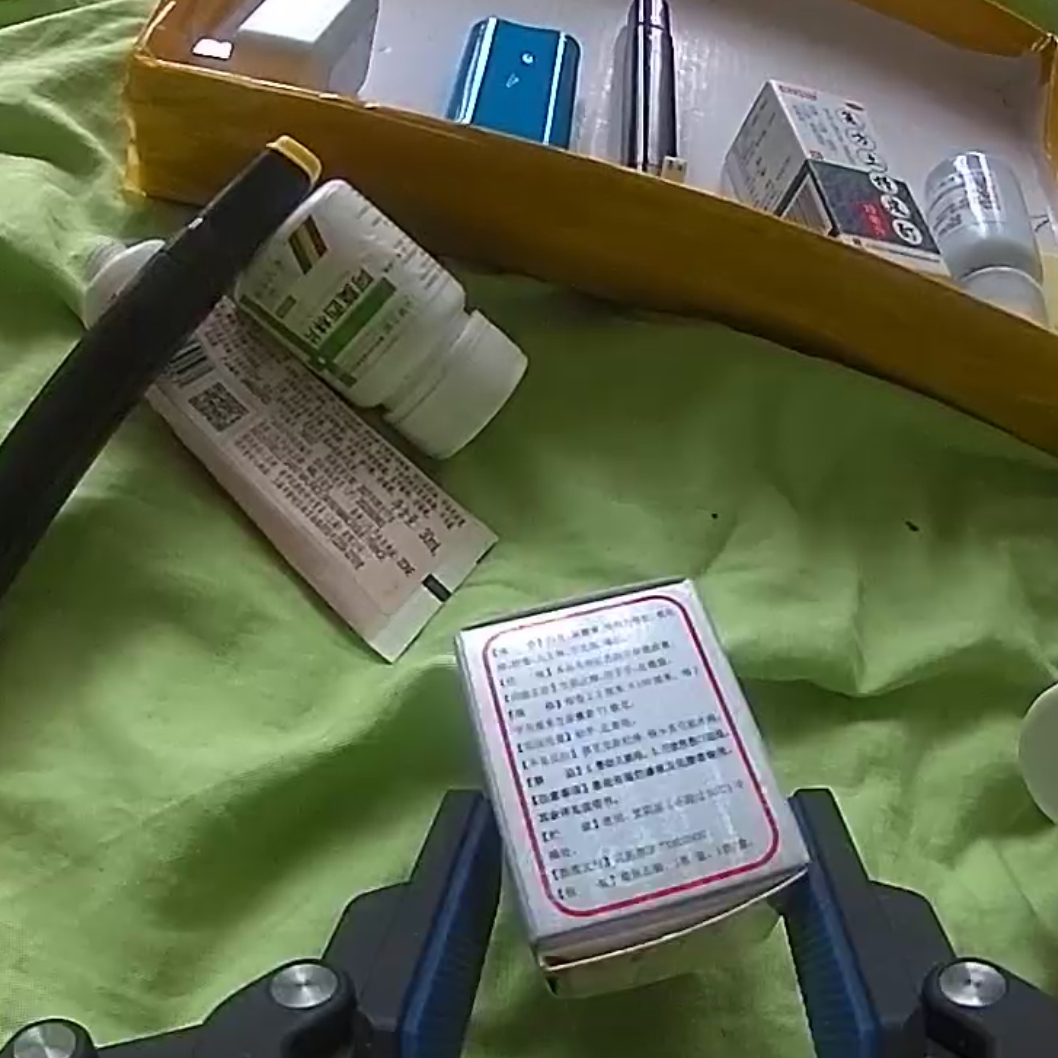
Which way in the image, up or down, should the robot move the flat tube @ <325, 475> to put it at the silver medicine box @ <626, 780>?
down
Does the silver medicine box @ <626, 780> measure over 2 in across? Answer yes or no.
No
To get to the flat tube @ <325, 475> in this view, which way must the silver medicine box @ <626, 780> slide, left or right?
left
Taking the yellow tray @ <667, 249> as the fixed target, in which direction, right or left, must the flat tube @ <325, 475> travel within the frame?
right
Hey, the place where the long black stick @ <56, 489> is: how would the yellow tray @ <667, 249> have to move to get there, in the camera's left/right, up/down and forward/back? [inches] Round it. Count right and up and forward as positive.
[-4, -2, -3]
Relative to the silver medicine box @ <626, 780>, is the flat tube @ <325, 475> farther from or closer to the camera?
farther
